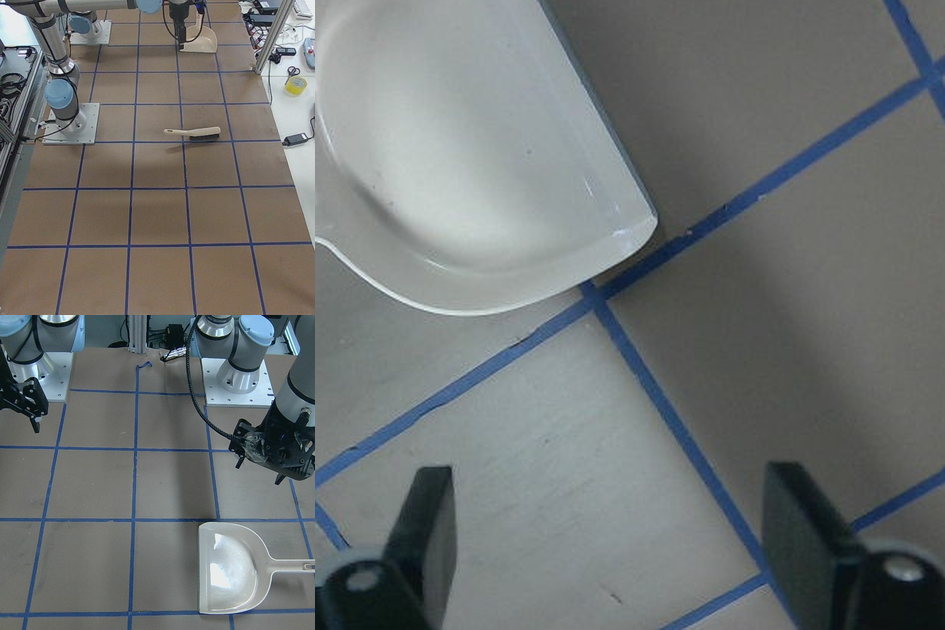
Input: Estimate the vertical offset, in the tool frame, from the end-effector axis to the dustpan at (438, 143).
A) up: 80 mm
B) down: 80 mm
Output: A
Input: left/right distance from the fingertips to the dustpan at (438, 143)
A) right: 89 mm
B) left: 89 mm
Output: B
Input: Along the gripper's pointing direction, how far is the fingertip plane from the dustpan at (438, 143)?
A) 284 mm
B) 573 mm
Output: A
